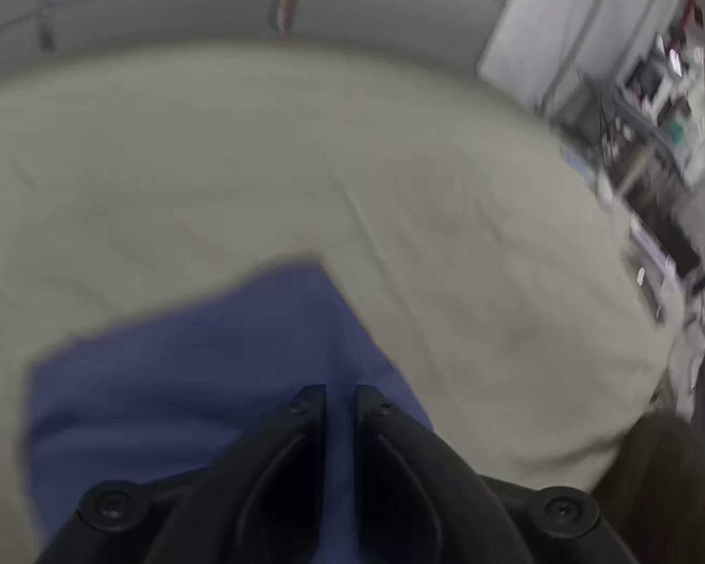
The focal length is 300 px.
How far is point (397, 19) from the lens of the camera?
1.076 meters

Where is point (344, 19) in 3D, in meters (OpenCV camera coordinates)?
(-0.030, -1.185, 1.013)

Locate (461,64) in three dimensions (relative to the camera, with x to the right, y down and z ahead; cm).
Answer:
(68.5, -131.7, 143.6)

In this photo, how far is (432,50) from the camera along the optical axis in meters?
1.297

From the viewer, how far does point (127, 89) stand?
25.5 centimetres

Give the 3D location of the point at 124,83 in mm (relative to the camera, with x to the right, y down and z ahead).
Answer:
(-304, -258, 261)

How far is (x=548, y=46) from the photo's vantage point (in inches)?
54.10

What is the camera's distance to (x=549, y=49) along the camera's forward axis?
54.34 inches

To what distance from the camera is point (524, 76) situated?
1.646 metres

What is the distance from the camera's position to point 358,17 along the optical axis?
3.347 ft

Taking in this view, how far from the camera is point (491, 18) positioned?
116.1 cm

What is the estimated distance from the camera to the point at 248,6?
82.4 centimetres
